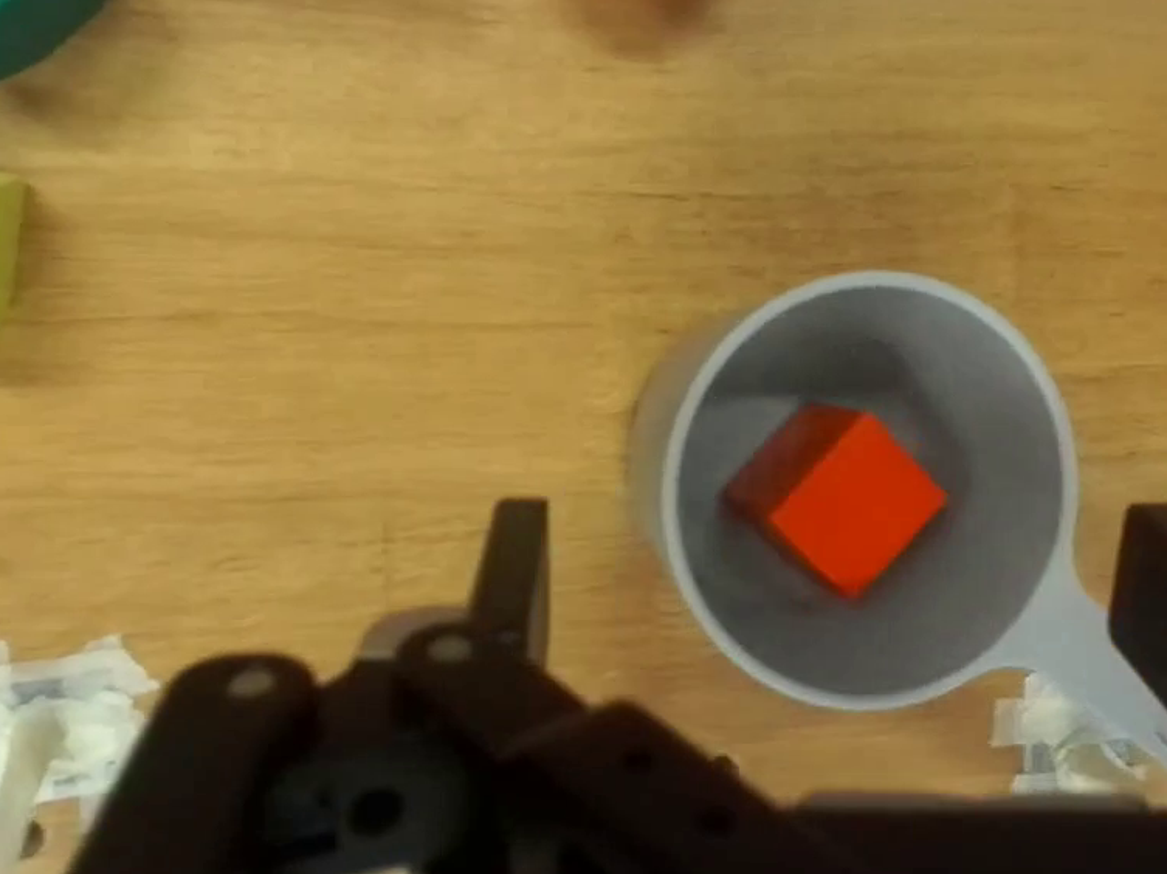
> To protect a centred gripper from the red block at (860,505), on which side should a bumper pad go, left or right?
right
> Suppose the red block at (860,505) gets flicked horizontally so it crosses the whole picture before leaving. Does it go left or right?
left
